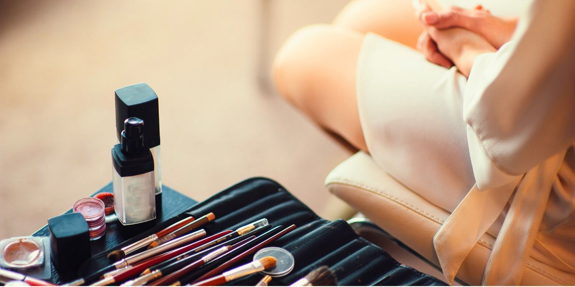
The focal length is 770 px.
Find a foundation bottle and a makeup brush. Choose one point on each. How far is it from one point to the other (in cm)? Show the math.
Foundation bottle: at (150, 116), depth ≈ 76.8 cm
Makeup brush: at (209, 247), depth ≈ 74.7 cm
Offset in the image plane ≈ 14.1 cm
Depth offset = 76.8 - 74.7 = 2.1 cm
Straight-line distance = √(offset in the image plane² + depth offset²) = √(14.1² + 2.1²) = 14.3 cm
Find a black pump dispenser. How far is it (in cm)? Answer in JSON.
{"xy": [133, 176], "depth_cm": 74.6}
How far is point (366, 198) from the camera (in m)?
0.872
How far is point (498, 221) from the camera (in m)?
0.804
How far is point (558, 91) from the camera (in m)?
0.711
